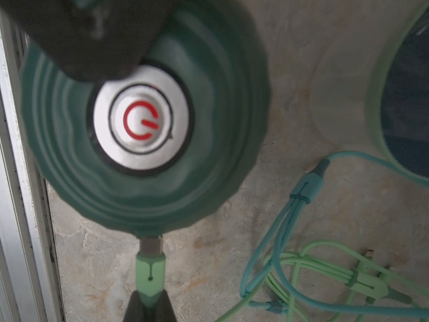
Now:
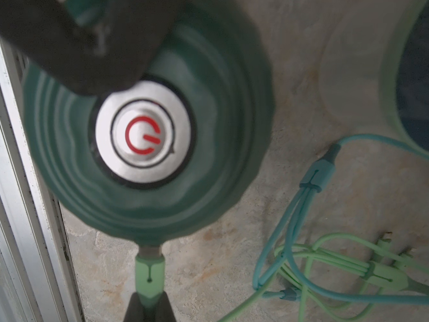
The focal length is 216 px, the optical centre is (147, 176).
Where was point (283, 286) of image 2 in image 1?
[269, 298]
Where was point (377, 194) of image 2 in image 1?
[360, 212]
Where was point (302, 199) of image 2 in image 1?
[290, 212]
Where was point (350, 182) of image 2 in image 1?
[335, 198]
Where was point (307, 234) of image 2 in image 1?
[294, 245]
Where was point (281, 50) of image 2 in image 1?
[276, 67]
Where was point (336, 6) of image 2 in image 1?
[328, 31]
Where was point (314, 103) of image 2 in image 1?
[304, 120]
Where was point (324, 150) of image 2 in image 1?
[313, 165]
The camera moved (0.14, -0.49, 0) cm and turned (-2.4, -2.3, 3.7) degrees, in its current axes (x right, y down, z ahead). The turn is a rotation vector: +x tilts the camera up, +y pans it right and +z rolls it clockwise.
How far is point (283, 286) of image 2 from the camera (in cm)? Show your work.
Match in image 1: (269, 298)
Lens distortion: small, but non-square pixels can throw off triangulation
Depth by eye ≈ 21.5 cm
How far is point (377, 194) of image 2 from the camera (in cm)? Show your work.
Match in image 1: (360, 212)
Lens distortion: small
Without the rotation = (360, 212) rotated by (2.4, 2.3, -3.7) degrees = (378, 190)
Shift in y = 190 - 194 = -4 px, too small to triangulate
Depth by eye ≈ 17.7 cm
